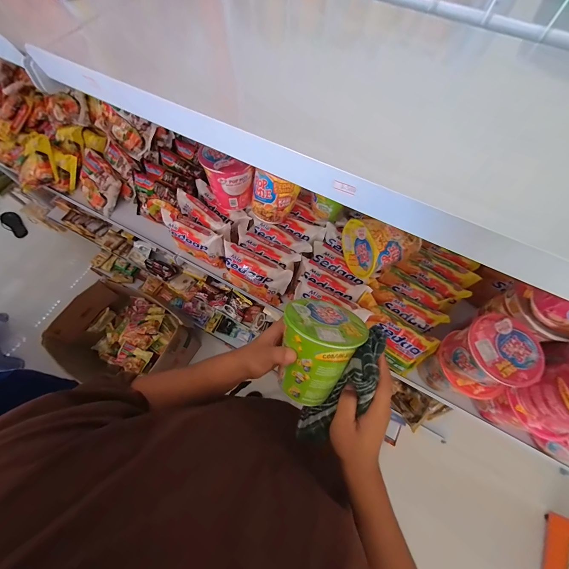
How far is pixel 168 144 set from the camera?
65.1 centimetres

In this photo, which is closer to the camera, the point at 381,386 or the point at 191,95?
the point at 381,386

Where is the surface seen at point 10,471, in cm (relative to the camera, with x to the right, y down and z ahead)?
(-17.9, 12.2, 17.4)

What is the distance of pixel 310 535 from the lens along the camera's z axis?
9.22 inches

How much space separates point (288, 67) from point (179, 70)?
0.187m

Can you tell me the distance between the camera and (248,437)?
1.022ft

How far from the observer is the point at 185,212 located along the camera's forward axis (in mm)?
603

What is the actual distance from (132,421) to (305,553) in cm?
19.5

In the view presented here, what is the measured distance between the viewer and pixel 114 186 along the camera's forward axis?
641 millimetres

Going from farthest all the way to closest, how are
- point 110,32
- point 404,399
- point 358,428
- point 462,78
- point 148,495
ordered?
point 404,399 > point 462,78 > point 110,32 > point 358,428 > point 148,495

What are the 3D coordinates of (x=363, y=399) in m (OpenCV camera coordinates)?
(0.094, 0.137, 0.319)

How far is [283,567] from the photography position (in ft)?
0.671

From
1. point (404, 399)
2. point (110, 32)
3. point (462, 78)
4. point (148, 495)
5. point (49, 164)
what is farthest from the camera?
point (404, 399)

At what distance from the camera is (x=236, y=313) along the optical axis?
949 millimetres

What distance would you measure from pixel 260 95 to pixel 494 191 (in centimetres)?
48.1

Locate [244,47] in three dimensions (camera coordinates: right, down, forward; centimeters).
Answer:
(-6.7, -39.7, 44.7)

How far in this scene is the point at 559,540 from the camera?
1.045 meters

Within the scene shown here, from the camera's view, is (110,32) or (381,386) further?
(110,32)

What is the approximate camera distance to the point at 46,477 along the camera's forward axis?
17.9cm

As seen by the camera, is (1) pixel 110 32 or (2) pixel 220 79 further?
(2) pixel 220 79

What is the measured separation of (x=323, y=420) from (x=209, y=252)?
0.384 meters

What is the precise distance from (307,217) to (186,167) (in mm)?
302

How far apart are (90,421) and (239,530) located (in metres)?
0.156
